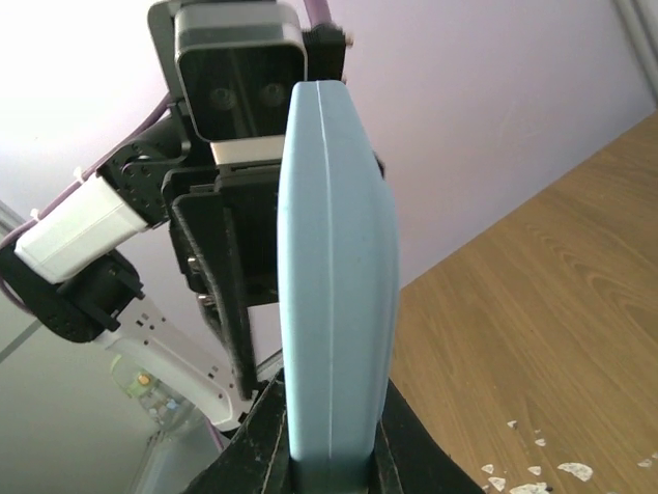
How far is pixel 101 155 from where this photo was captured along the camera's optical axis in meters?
0.688

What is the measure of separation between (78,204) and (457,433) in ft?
1.486

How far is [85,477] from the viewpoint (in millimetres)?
1045

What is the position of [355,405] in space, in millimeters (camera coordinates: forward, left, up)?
(59, -4, -23)

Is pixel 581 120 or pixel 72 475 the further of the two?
pixel 72 475

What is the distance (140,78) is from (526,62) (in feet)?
2.030

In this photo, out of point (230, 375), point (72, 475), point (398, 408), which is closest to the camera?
point (398, 408)

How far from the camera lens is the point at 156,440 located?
38.94 inches

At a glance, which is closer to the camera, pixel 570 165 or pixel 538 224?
pixel 538 224

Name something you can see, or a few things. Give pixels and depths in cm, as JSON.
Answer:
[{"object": "blue case", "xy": [334, 289], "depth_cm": 5.5}]

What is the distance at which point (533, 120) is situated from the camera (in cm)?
68.4

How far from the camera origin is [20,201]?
0.717 metres

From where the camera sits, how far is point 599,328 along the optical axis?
1.426 feet

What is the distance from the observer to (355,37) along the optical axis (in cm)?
62.5

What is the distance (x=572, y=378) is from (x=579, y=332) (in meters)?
0.058

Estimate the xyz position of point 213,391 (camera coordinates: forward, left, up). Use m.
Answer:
(0.492, 0.140, -0.176)

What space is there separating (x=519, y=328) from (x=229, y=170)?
17.99 inches

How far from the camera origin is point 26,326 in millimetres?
863
